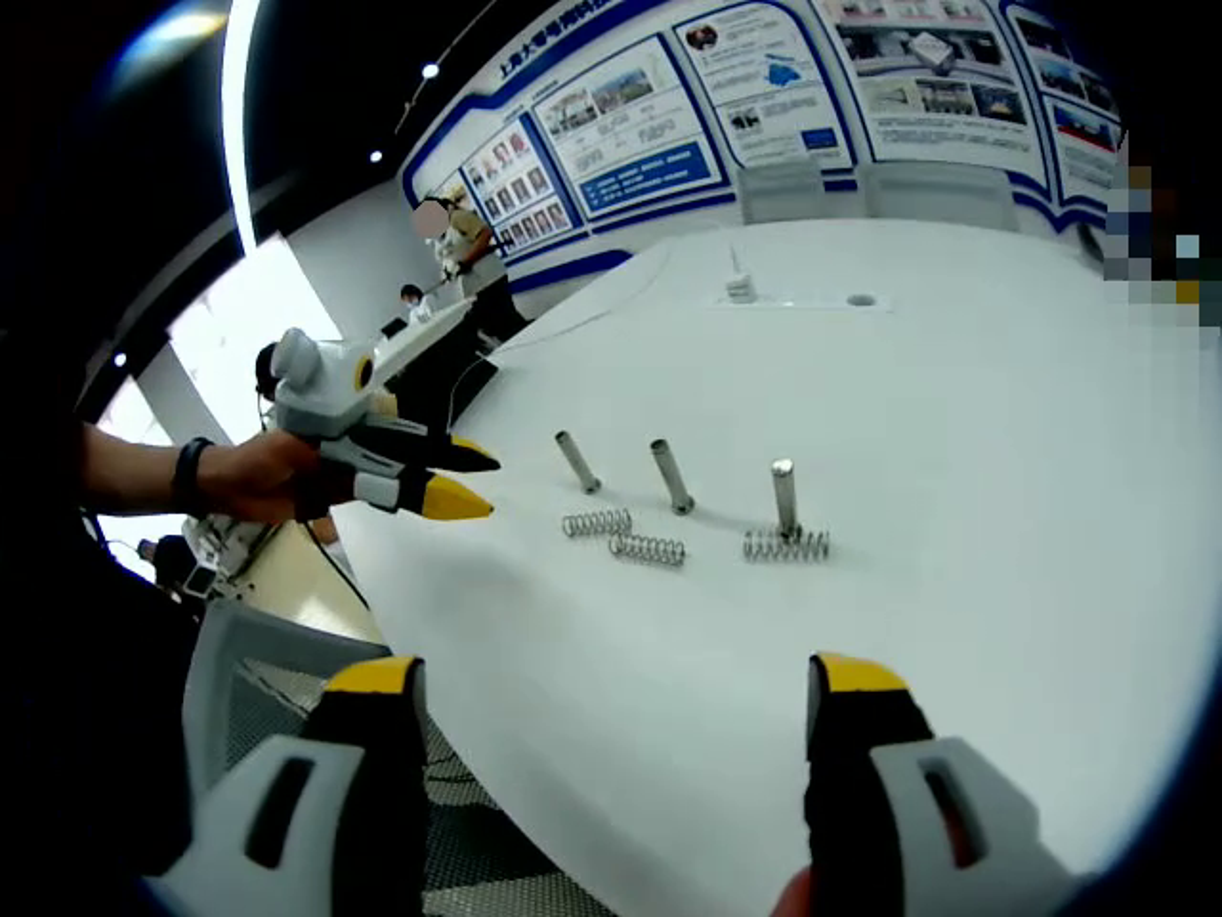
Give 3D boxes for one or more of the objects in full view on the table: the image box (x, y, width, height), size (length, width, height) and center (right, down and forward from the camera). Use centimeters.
silver metal tube: [771, 458, 31, 81]; [1.3, 0.6, 5.8]; [9.9, 2.6, 20.9] cm
silver metal tube: [651, 439, 44, 77]; [1.4, 1.3, 5.6]; [4.2, 1.5, 26.3] cm

